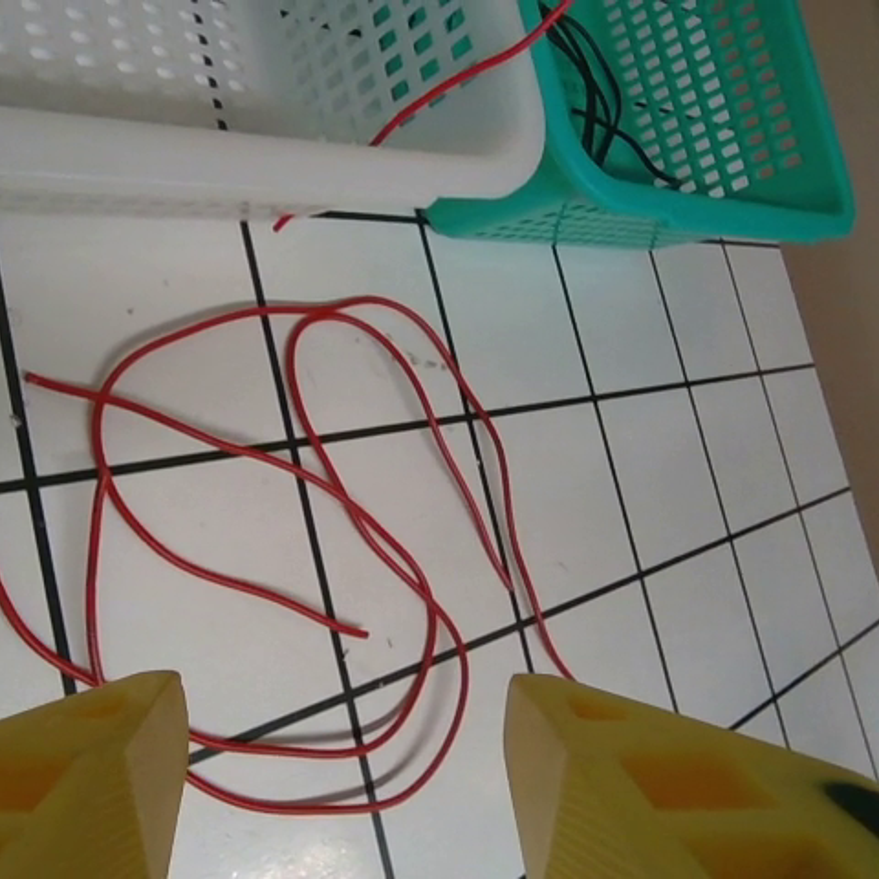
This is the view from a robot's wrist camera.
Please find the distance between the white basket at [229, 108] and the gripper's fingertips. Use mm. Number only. 275
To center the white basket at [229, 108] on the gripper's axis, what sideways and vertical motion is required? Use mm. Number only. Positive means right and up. [-46, 64]
